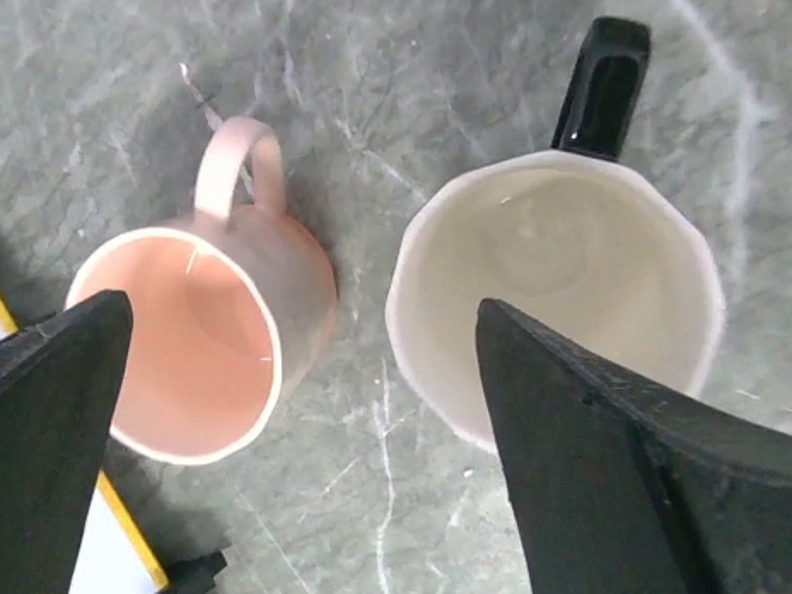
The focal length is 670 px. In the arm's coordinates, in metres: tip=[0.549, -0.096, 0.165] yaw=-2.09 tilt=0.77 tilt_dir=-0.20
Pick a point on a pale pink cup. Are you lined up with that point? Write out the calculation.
Pale pink cup: pixel (253, 272)
Going straight down, the gripper lands at: (419, 218)
Offset right in the picture: about -0.044 m
Offset up in the picture: about -0.010 m
Picture right, in the arm's axes = (cos(yaw), sin(yaw)) = (cos(-2.09), sin(-2.09)) = (-0.496, -0.868)
Picture up, in the arm's axes = (-sin(yaw), cos(yaw)) = (0.868, -0.496)
Move = offset right * picture right + offset up * picture up = -0.044 * (-0.496, -0.868) + (-0.010) * (0.868, -0.496) = (0.013, 0.043) m
Target = tip + move = (0.549, -0.096) + (0.013, 0.043) = (0.562, -0.053) m
Distance to move = sqrt(0.013^2 + 0.043^2) = 0.045 m
Lined up (within 0.02 m)? 0.045 >= 0.02, so no
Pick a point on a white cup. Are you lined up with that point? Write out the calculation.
White cup: pixel (560, 232)
Going straight down, the gripper lands at: (419, 218)
Offset right in the picture: about 0.058 m
Offset up in the picture: about -0.005 m
Picture right, in the arm's axes = (cos(yaw), sin(yaw)) = (cos(-2.09), sin(-2.09)) = (-0.496, -0.868)
Picture up, in the arm's axes = (-sin(yaw), cos(yaw)) = (0.868, -0.496)
Move = offset right * picture right + offset up * picture up = 0.058 * (-0.496, -0.868) + (-0.005) * (0.868, -0.496) = (-0.033, -0.048) m
Target = tip + move = (0.549, -0.096) + (-0.033, -0.048) = (0.516, -0.144) m
Distance to move = sqrt((-0.033)^2 + (-0.048)^2) = 0.058 m
Lined up (within 0.02 m)? 0.058 >= 0.02, so no
